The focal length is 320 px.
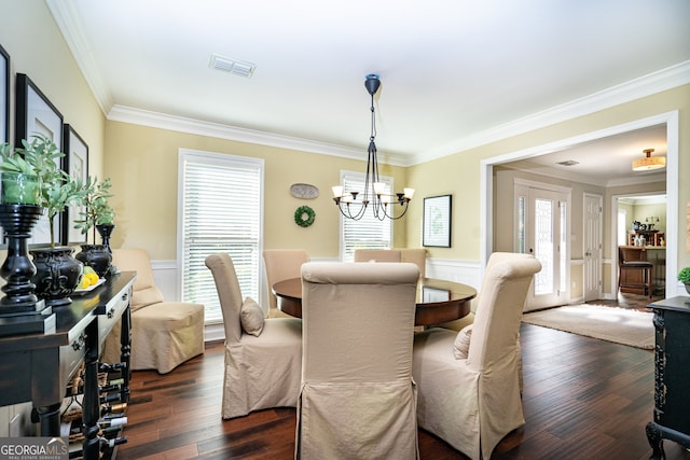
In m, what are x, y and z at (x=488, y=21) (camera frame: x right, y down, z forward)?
(0.90, -1.30, 2.00)

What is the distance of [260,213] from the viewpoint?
13.9ft

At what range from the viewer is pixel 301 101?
3250 mm

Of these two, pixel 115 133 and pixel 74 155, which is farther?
pixel 115 133

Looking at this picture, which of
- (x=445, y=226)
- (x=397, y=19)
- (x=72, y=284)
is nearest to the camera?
(x=72, y=284)

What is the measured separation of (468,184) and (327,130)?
6.65 ft

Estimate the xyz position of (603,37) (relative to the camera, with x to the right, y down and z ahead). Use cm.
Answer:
(173, -129, 215)

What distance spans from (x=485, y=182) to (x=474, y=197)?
0.80 feet

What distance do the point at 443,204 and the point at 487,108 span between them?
1.63 m

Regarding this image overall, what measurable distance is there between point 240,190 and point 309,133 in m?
1.16

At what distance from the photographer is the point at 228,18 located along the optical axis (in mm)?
2033

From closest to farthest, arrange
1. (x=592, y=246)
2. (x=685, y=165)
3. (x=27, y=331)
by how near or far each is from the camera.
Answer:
(x=27, y=331) → (x=685, y=165) → (x=592, y=246)

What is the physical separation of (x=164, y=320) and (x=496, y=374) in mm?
2697

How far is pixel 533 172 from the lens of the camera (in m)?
5.45

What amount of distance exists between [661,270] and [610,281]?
9.54 feet

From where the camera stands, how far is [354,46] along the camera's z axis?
229 centimetres

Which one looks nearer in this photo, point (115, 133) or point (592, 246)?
point (115, 133)

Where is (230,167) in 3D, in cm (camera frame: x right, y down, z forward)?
(-144, -79, 404)

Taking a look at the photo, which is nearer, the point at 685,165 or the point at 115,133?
the point at 685,165

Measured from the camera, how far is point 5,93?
53.1 inches

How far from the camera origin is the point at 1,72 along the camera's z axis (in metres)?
1.30

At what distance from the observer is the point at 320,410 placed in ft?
5.29

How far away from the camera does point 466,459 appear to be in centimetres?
178
